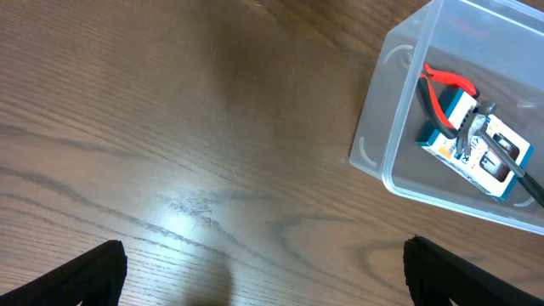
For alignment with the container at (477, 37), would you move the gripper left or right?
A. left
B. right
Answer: B
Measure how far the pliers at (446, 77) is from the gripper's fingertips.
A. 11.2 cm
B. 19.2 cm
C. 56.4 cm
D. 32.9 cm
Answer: D
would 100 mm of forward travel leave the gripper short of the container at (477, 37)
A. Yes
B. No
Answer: A
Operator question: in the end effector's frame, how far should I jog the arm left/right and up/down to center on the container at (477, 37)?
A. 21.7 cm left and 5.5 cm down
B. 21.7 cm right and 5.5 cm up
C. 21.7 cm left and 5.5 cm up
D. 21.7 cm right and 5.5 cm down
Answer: B
